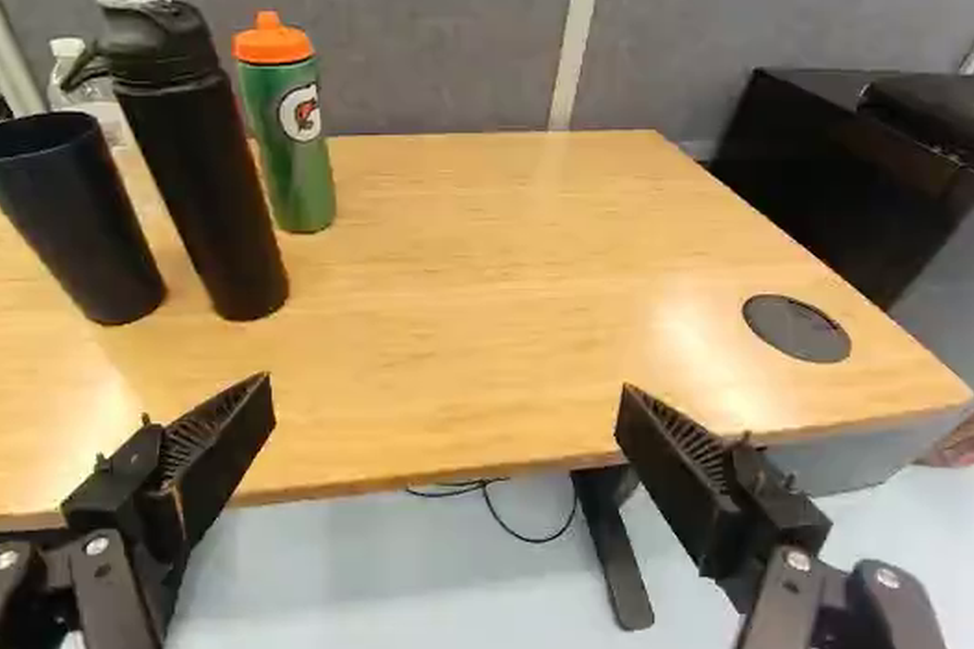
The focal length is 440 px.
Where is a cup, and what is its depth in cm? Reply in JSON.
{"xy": [76, 220], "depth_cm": 33.7}
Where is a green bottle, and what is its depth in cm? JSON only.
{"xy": [292, 154], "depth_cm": 46.2}
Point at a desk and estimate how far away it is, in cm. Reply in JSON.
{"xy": [481, 276], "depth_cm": 47.5}
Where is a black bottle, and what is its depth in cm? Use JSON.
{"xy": [215, 193], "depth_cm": 33.2}
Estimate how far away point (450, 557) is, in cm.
87.7
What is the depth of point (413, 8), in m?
0.669
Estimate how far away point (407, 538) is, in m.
0.903
